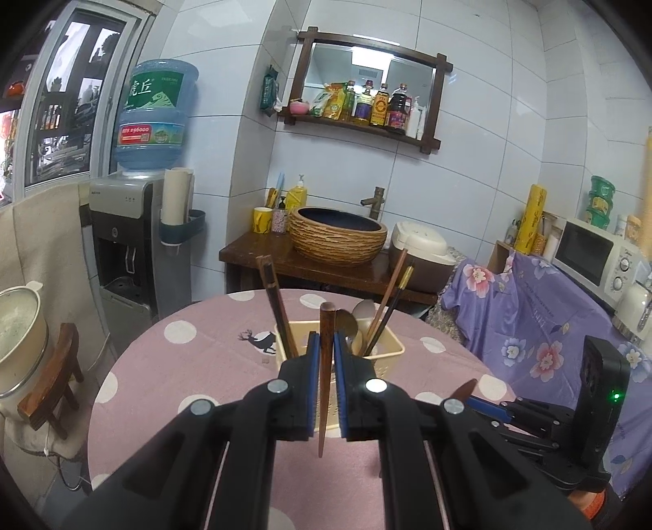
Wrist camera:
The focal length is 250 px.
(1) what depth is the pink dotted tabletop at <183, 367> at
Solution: about 34.8 centimeters
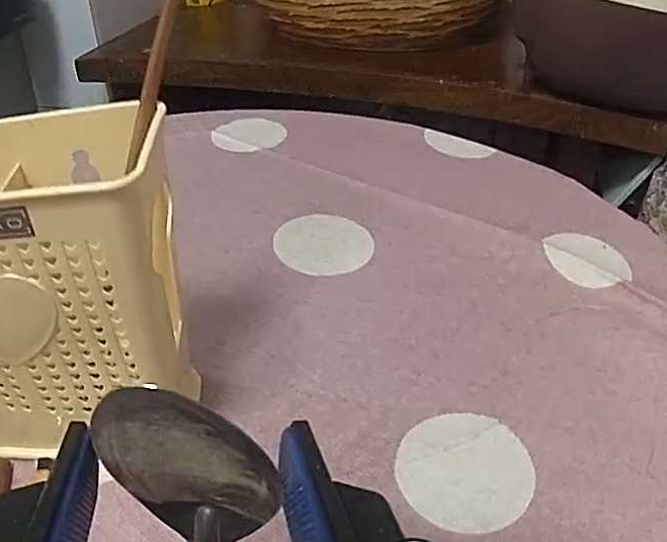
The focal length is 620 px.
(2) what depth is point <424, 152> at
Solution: about 53.0 centimeters
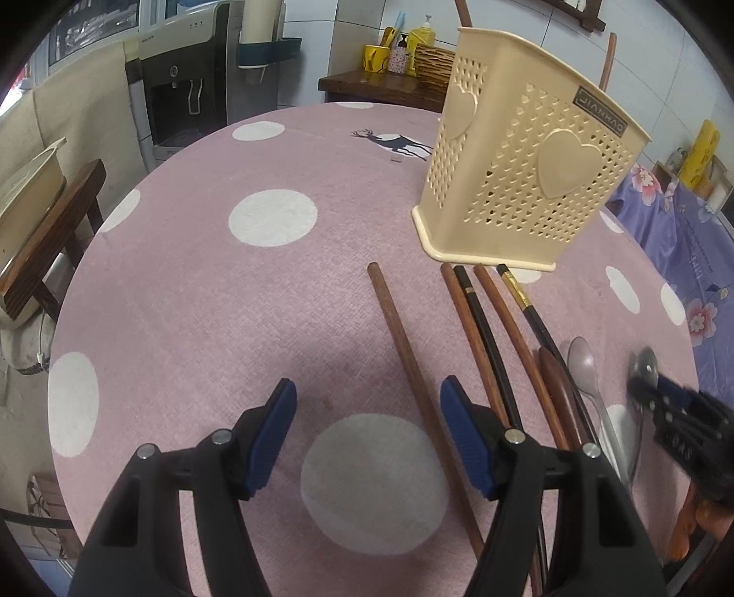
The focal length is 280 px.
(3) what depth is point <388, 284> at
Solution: about 17.2 centimeters
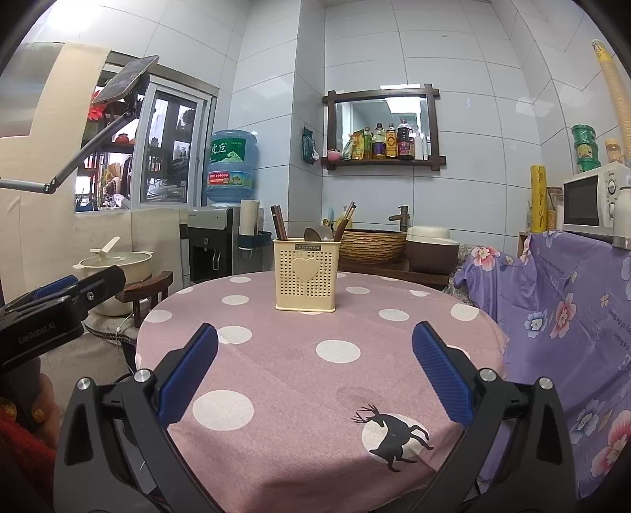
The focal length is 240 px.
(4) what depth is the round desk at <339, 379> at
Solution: about 28.5 centimeters
